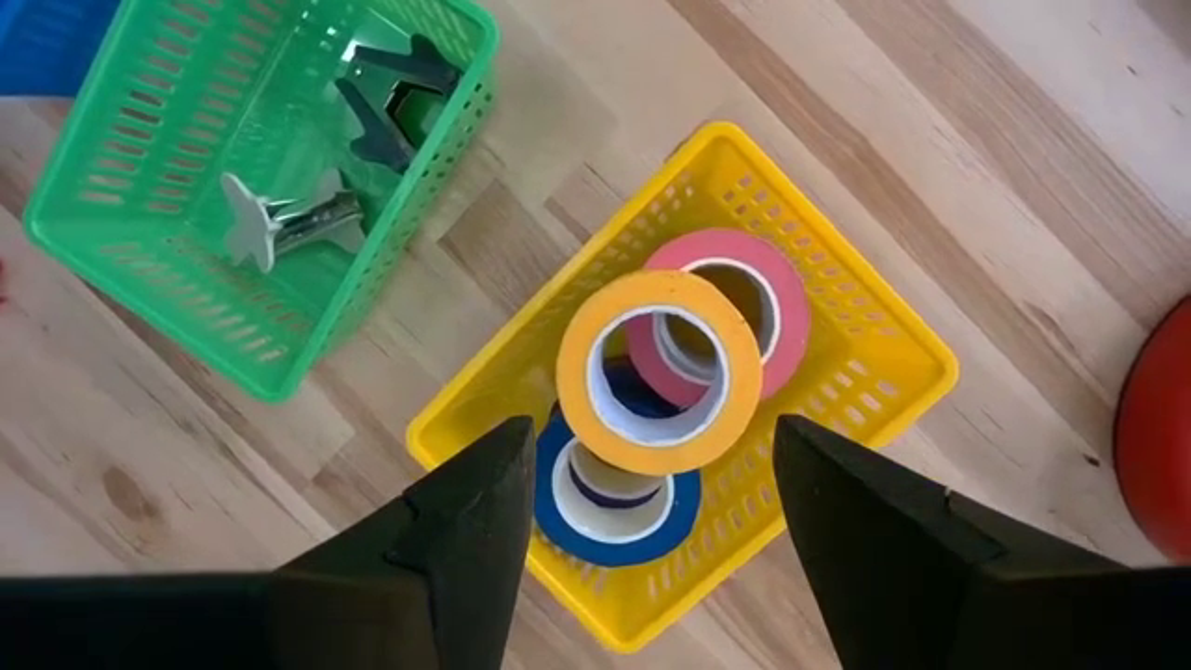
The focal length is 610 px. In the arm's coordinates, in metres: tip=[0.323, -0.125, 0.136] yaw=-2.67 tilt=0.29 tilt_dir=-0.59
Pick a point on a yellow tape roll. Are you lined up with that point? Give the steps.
Yellow tape roll: pixel (663, 373)
Spot straight below the gripper: (679, 362)
Offset right in the image ≈ -0.005 m
Offset up in the image ≈ -0.003 m
Image right, in the arm's axes = (cos(yaw), sin(yaw)) = (cos(-2.67), sin(-2.67)) = (-0.891, -0.454)
Image up, in the arm's axes = (-sin(yaw), cos(yaw)) = (0.454, -0.891)
Move = offset right × image right + offset up × image up = -0.005 × (-0.891, -0.454) + (-0.003) × (0.454, -0.891) = (0.003, 0.005) m
Target = tip + move = (0.323, -0.125) + (0.003, 0.005) = (0.326, -0.120) m
Length of the move = √(0.003² + 0.005²) = 0.006 m
Lined up (within 0.02 m)? 0.006 < 0.02, so yes
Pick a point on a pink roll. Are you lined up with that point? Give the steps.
Pink roll: pixel (782, 296)
Spot straight below the gripper: (679, 362)
Offset right in the image ≈ 0.033 m
Offset up in the image ≈ 0.023 m
Image right, in the arm's axes = (cos(yaw), sin(yaw)) = (cos(-2.67), sin(-2.67)) = (-0.891, -0.454)
Image up, in the arm's axes = (-sin(yaw), cos(yaw)) = (0.454, -0.891)
Move = offset right × image right + offset up × image up = 0.033 × (-0.891, -0.454) + 0.023 × (0.454, -0.891) = (-0.019, -0.035) m
Target = tip + move = (0.323, -0.125) + (-0.019, -0.035) = (0.304, -0.160) m
Length of the move = √((-0.019)² + (-0.035)²) = 0.040 m
Lined up (within 0.02 m)? 0.040 ≥ 0.02, so no
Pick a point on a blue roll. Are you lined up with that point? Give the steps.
Blue roll: pixel (615, 512)
Spot straight below the gripper: (679, 362)
Offset right in the image ≈ -0.024 m
Offset up in the image ≈ -0.060 m
Image right, in the arm's axes = (cos(yaw), sin(yaw)) = (cos(-2.67), sin(-2.67)) = (-0.891, -0.454)
Image up, in the arm's axes = (-sin(yaw), cos(yaw)) = (0.454, -0.891)
Move = offset right × image right + offset up × image up = -0.024 × (-0.891, -0.454) + (-0.060) × (0.454, -0.891) = (-0.006, 0.064) m
Target = tip + move = (0.323, -0.125) + (-0.006, 0.064) = (0.317, -0.061) m
Length of the move = √((-0.006)² + 0.064²) = 0.064 m
Lined up (within 0.02 m)? 0.064 ≥ 0.02, so no
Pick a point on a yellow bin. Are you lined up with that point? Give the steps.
Yellow bin: pixel (875, 354)
Spot straight below the gripper: (679, 362)
Offset right in the image ≈ 0.072 m
Offset up in the image ≈ 0.000 m
Image right, in the arm's axes = (cos(yaw), sin(yaw)) = (cos(-2.67), sin(-2.67)) = (-0.891, -0.454)
Image up, in the arm's axes = (-sin(yaw), cos(yaw)) = (0.454, -0.891)
Move = offset right × image right + offset up × image up = 0.072 × (-0.891, -0.454) + 0.000 × (0.454, -0.891) = (-0.064, -0.033) m
Target = tip + move = (0.323, -0.125) + (-0.064, -0.033) = (0.259, -0.158) m
Length of the move = √((-0.064)² + (-0.033)²) = 0.072 m
Lined up (within 0.02 m)? 0.072 ≥ 0.02, so no
